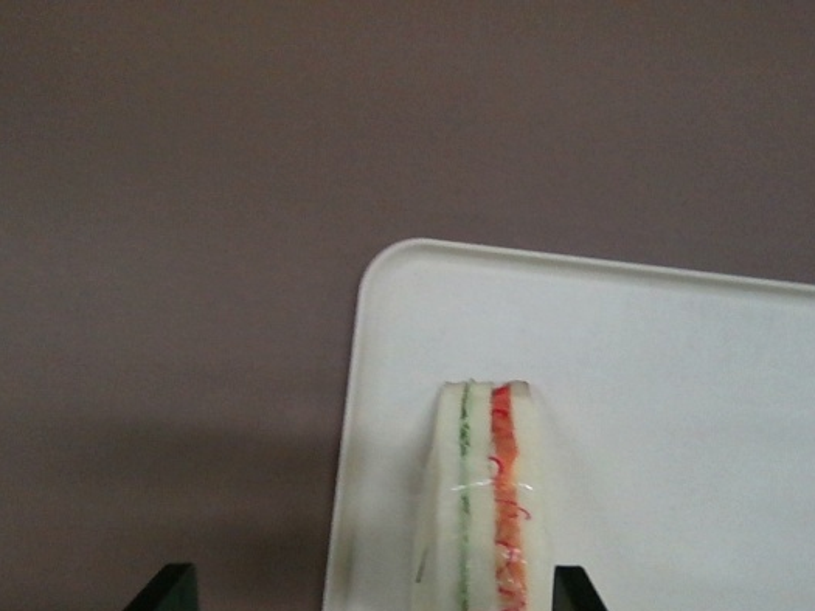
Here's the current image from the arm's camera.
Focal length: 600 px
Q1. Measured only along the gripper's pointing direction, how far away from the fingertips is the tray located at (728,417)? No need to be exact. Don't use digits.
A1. eighteen centimetres

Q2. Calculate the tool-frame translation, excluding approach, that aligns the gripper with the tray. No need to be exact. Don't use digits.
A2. right eighteen centimetres and up zero centimetres

